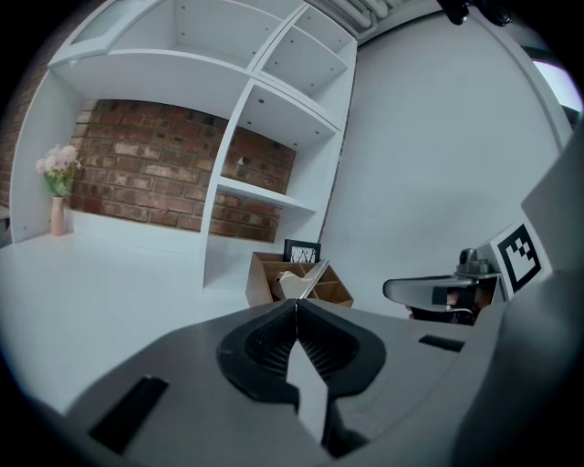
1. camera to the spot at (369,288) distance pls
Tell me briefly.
It's roughly 558 mm from the lens.
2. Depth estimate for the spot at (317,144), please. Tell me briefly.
The camera is 416 mm from the spot at (317,144).
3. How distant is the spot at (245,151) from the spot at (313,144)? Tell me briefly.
Close to 282 mm.
